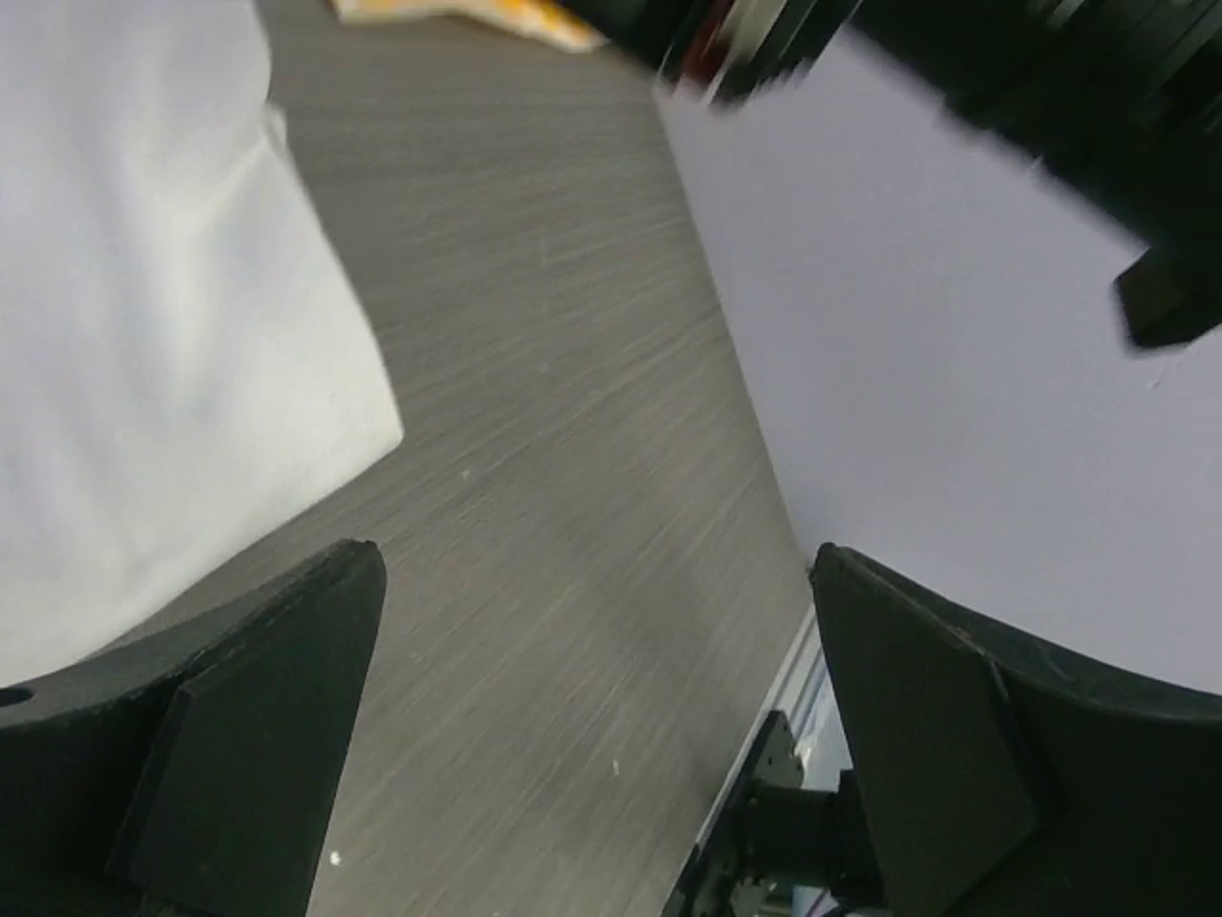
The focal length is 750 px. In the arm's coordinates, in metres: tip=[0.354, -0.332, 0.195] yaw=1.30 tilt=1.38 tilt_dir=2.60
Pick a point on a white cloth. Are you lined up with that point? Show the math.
White cloth: pixel (193, 373)
Spot straight below the gripper: (173, 631)
Gap right in the image: about -0.022 m (measured in the arm's xy plane; from this camera angle, the point appears right of the landing spot)
Gap up in the image: about 0.077 m
Image right, in the arm's axes = (cos(yaw), sin(yaw)) = (cos(1.30), sin(1.30)) = (0.267, 0.964)
Image up, in the arm's axes = (-sin(yaw), cos(yaw)) = (-0.964, 0.267)
Move = gap right * image right + gap up * image up = -0.022 * (0.267, 0.964) + 0.077 * (-0.964, 0.267) = (-0.080, -0.001) m
New position = tip + move = (0.354, -0.332) + (-0.080, -0.001) = (0.274, -0.333) m
Length of the move = sqrt((-0.080)^2 + (-0.001)^2) = 0.080 m
Lined up (within 0.02 m)? 0.080 >= 0.02, so no
